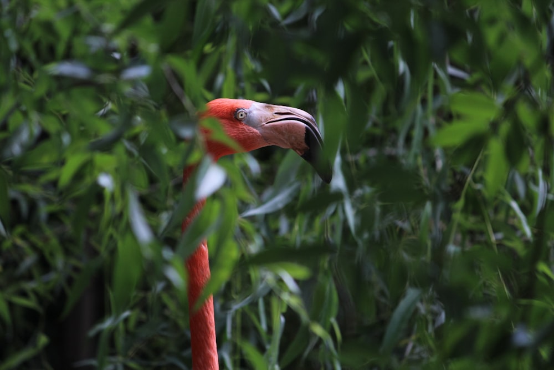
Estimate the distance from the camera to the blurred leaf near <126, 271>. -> The scene depth at the blurred leaf near <126, 271> is 77.2 cm.
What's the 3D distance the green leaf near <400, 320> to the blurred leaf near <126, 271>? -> The direct distance between the green leaf near <400, 320> and the blurred leaf near <126, 271> works out to 51.4 cm.
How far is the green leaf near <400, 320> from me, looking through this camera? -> From the viewpoint of this photo, the green leaf near <400, 320> is 118.7 cm away.
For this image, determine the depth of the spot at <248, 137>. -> The photo places the spot at <248, 137> at a depth of 114.8 cm.
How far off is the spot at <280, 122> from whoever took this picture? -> From where the picture was taken, the spot at <280, 122> is about 112.5 cm away.
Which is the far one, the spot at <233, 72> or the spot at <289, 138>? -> Of the spot at <233, 72> and the spot at <289, 138>, the more remote from the camera is the spot at <233, 72>.
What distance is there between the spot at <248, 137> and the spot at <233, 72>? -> A string stretched from the spot at <248, 137> to the spot at <233, 72> would measure 23.9 cm.
